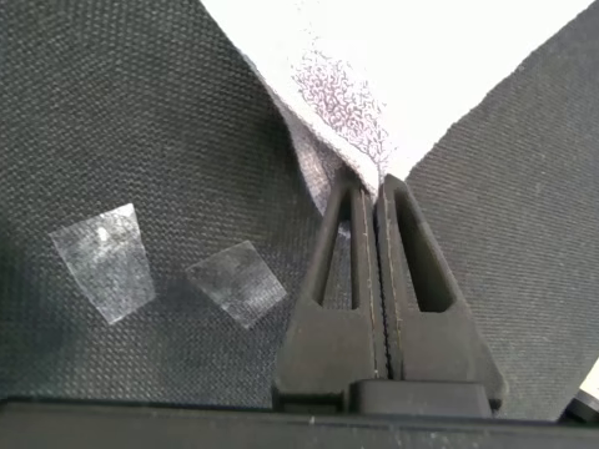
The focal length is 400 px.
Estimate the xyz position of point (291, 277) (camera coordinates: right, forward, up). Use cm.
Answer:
(-0.2, 12.9, -1.7)

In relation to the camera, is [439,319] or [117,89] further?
[117,89]

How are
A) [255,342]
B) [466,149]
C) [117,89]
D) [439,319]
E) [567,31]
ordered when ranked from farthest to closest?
[567,31] > [466,149] > [255,342] > [117,89] > [439,319]

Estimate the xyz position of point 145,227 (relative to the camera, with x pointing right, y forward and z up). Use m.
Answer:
(-0.041, 0.110, -0.001)

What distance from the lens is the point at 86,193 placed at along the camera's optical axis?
103 millimetres

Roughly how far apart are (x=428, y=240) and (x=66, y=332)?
0.095m

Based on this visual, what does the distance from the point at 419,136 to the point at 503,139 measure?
0.045m

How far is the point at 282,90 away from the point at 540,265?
144 millimetres

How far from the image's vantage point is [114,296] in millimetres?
108

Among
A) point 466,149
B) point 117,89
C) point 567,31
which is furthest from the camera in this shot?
point 567,31

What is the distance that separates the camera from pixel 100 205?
105 millimetres

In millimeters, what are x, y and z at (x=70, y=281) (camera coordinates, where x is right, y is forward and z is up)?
(-57, 104, -14)

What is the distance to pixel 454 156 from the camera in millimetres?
154

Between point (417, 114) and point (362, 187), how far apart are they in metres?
0.046

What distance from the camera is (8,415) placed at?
0.171 ft

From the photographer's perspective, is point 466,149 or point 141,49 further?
point 466,149

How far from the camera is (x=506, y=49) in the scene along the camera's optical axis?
0.533ft

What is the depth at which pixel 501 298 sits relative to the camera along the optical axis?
172 millimetres

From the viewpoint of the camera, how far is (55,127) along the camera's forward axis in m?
0.099

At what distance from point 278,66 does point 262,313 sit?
0.253 feet

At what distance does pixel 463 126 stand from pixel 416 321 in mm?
101

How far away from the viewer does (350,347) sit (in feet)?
0.260

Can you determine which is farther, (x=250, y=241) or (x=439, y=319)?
(x=250, y=241)
